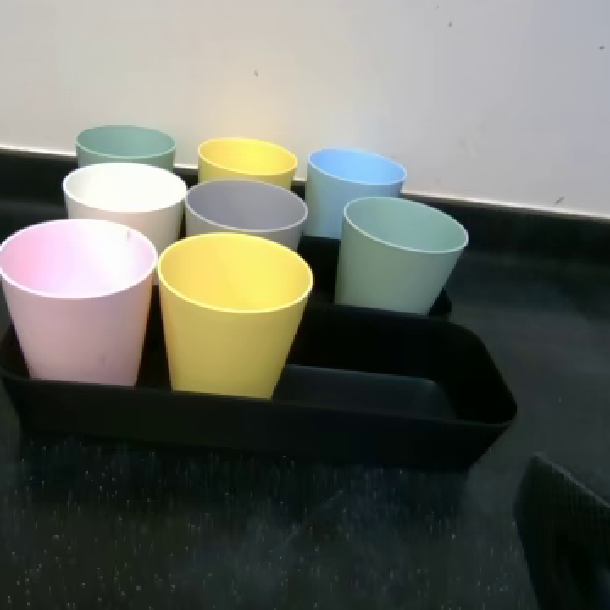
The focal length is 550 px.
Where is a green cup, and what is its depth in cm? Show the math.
Position in the image: (397, 253)
Opposite edges: (341, 247), (455, 262)
Span in the image = sqrt((455 - 341)^2 + (262 - 247)^2) = 115 px
True span ≈ 6.6 cm
Distance from the camera = focal length * true span / span in the image = 550 * 6.6 / 115 = 31.6 cm
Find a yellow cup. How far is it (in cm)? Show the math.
Position in the image: (234, 278)
Opposite edges: (224, 394), (239, 234)
Span in the image = sqrt((239 - 224)^2 + (394 - 234)^2) = 161 px
True span ≈ 8.3 cm
Distance from the camera = focal length * true span / span in the image = 550 * 8.3 / 161 = 28.4 cm
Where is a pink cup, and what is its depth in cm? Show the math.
Position in the image: (77, 263)
Opposite edges: (65, 380), (79, 220)
Span in the image = sqrt((79 - 65)^2 + (380 - 220)^2) = 161 px
True span ≈ 8.2 cm
Distance from the camera = focal length * true span / span in the image = 550 * 8.2 / 161 = 28.0 cm
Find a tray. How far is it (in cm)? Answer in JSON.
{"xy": [393, 397], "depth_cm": 33.5}
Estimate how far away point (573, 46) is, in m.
0.419
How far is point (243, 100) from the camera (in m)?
0.448
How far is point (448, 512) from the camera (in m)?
0.267
